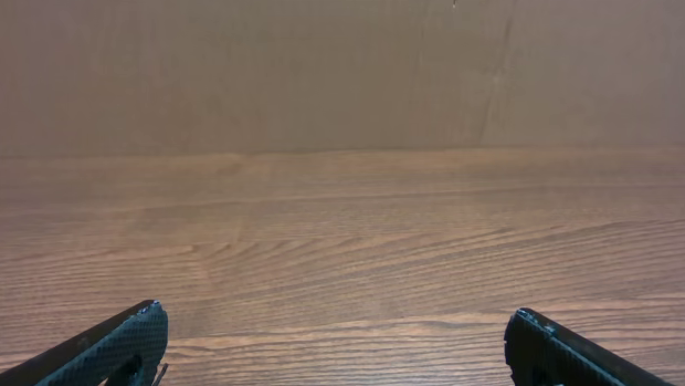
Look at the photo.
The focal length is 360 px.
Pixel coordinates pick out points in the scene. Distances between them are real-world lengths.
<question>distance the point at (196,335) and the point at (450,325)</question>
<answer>The distance is about 21.0 cm.</answer>
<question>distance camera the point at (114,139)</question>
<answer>Roughly 56.0 cm from the viewpoint.</answer>
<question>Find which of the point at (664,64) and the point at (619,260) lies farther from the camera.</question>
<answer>Farther: the point at (664,64)</answer>
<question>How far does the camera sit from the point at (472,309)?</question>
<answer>Around 32.1 cm.</answer>
